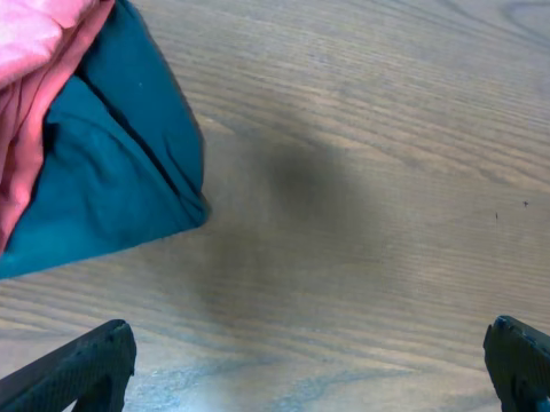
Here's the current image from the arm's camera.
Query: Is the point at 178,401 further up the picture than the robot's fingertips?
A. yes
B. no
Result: B
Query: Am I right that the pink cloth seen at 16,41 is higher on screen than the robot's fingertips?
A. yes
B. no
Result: A
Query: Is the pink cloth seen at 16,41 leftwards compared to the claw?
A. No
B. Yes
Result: B
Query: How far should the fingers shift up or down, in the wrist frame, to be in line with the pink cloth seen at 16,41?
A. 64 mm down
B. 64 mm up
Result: B
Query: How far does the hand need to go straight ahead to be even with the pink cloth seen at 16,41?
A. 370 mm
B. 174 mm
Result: B
